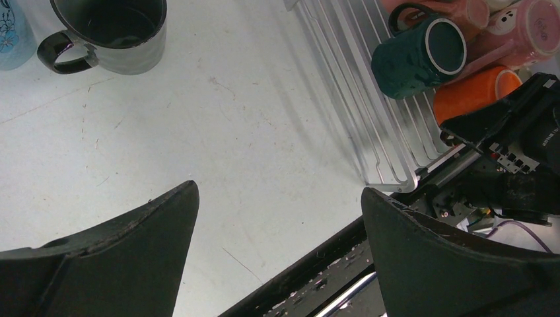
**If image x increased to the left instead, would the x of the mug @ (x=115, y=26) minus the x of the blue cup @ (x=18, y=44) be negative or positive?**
Negative

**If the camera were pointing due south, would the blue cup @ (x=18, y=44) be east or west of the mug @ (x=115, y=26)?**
East

